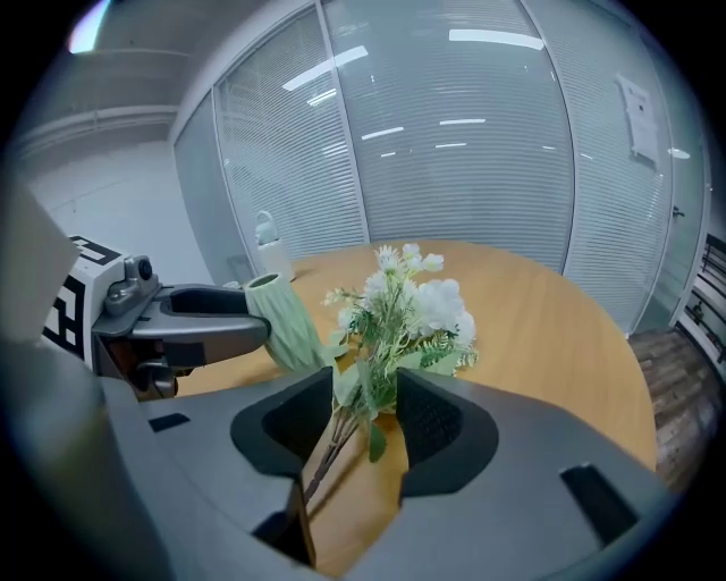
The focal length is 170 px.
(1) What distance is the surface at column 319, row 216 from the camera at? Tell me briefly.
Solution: Roughly 36.8 inches from the viewpoint.
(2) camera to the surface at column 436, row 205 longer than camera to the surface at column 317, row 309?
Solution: yes
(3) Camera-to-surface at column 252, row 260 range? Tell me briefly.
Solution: Depth: 52.1 inches.
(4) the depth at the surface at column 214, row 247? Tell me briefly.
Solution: It's roughly 57.6 inches from the lens.
